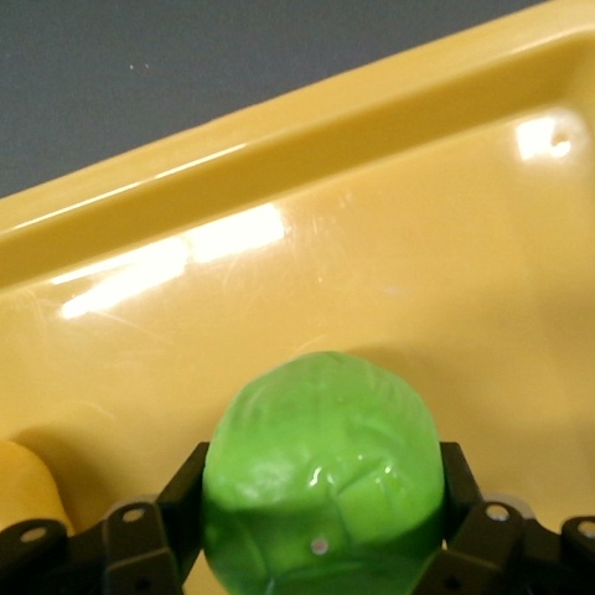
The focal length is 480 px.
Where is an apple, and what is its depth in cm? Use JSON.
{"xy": [320, 462], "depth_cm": 11.0}
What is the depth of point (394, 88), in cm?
15.7
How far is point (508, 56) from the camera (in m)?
0.155
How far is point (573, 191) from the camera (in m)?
0.176
